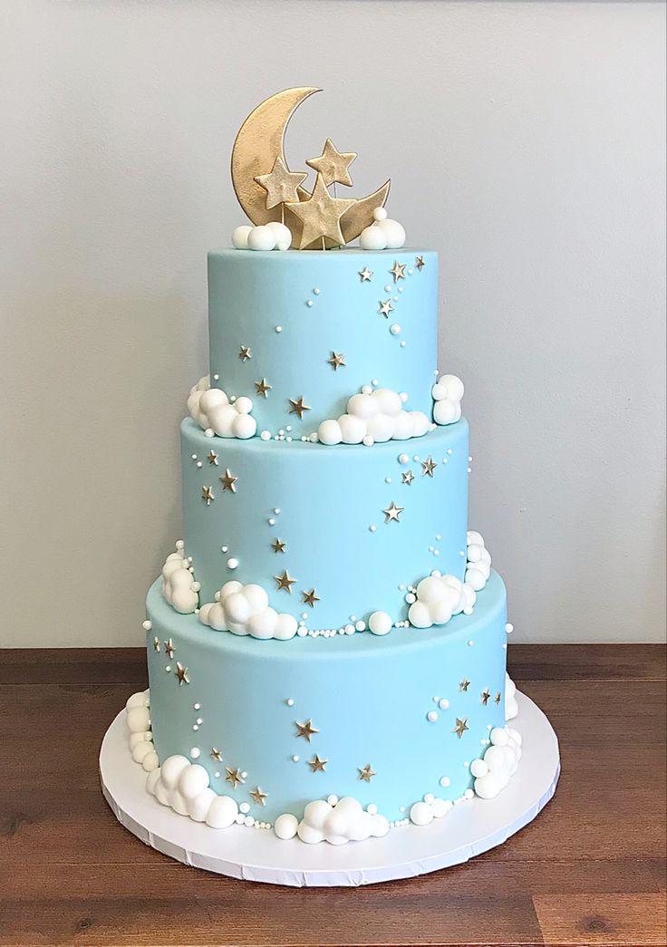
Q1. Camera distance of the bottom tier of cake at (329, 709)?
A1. about 41.7 inches

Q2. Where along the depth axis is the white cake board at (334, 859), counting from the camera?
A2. about 41.2 inches

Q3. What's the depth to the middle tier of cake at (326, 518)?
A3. about 41.7 inches

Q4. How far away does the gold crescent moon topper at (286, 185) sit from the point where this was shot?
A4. about 42.9 inches

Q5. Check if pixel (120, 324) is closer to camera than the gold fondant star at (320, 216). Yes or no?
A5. no

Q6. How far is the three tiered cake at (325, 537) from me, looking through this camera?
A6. about 41.8 inches

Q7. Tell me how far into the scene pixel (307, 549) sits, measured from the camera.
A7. about 41.9 inches

